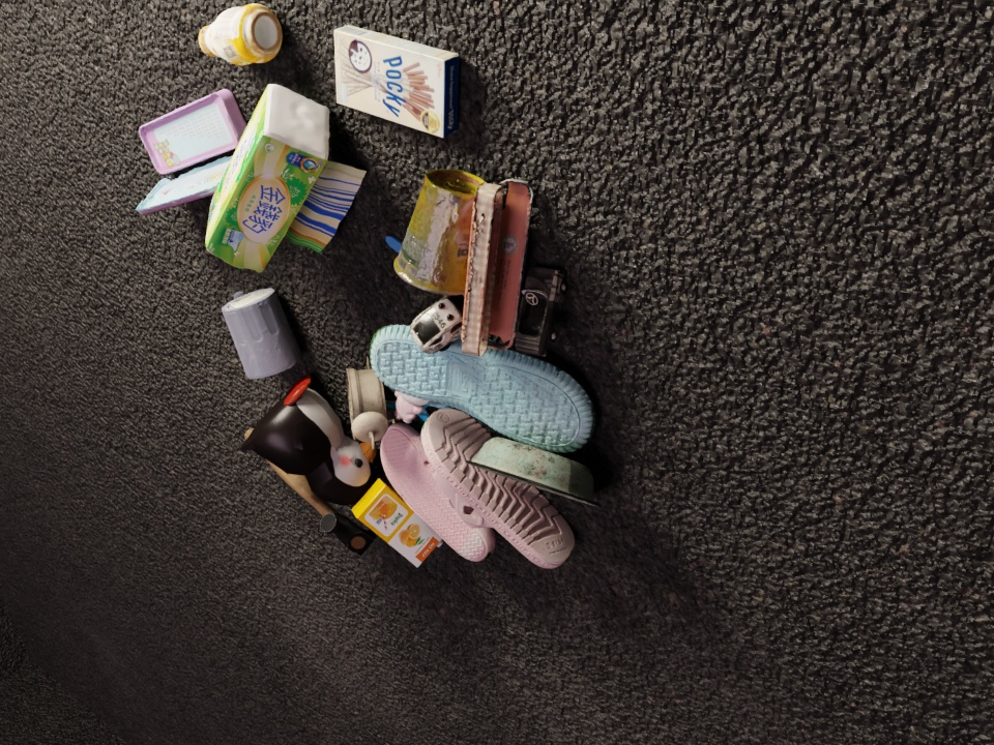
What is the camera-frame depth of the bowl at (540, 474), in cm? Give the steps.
Opposite edges: (468, 461), (595, 500)
Physical span across the line of sight: about 15.0 cm
Span in pixels = sqrt((595 - 468)^2 + (500 - 461)^2) = 133 px
Focal length: about 950 px
Depth = focal length * physical span / span in pixels = 950 * 15.0 / 133 = 107.1 cm
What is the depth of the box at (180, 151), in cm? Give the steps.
Opposite edges: (229, 90), (141, 214)
Physical span across the line of sight: about 20.1 cm
Span in pixels = sqrt((229 - 141)^2 + (214 - 90)^2) = 152 px
Depth = focal length * physical span / span in pixels = 950 * 20.1 / 152 = 125.6 cm
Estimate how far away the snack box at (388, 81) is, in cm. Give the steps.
Opposite edges: (334, 65), (458, 98)
Physical span across the line of sight: about 13.2 cm
Span in pixels = sqrt((458 - 334)^2 + (98 - 65)^2) = 128 px
Depth = focal length * physical span / span in pixels = 950 * 13.2 / 128 = 98.0 cm
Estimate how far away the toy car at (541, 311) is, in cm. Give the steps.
Opposite edges: (549, 267), (525, 353)
Physical span across the line of sight: about 9.3 cm
Span in pixels = sqrt((549 - 525)^2 + (353 - 267)^2) = 89 px
Depth = focal length * physical span / span in pixels = 950 * 9.3 / 89 = 99.3 cm
